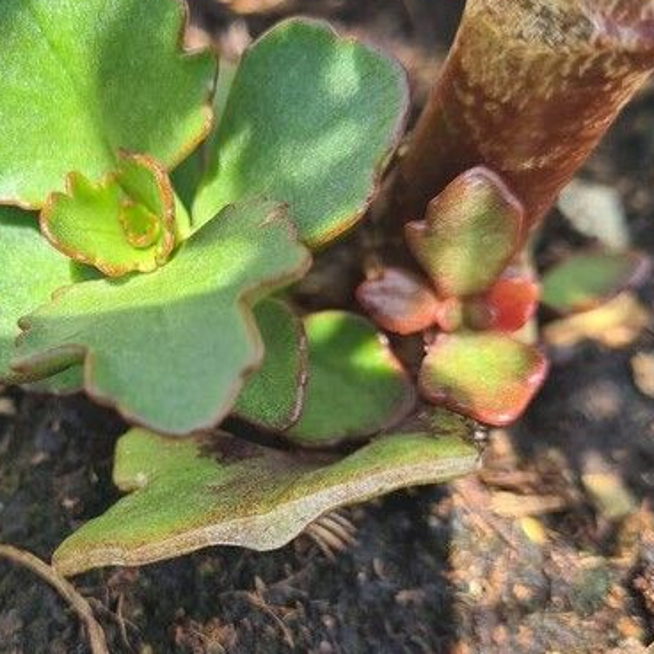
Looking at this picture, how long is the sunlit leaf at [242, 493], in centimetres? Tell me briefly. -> Roughly 4.2 cm.
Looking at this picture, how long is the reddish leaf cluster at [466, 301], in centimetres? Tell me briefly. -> Roughly 2.6 cm.
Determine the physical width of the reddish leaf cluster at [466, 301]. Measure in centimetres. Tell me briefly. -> The reddish leaf cluster at [466, 301]: about 1.8 cm.
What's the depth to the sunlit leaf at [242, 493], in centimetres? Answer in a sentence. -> I'd say 17.5 cm.
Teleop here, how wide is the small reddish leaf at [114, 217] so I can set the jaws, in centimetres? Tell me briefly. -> About 1.1 cm, judging by the image.
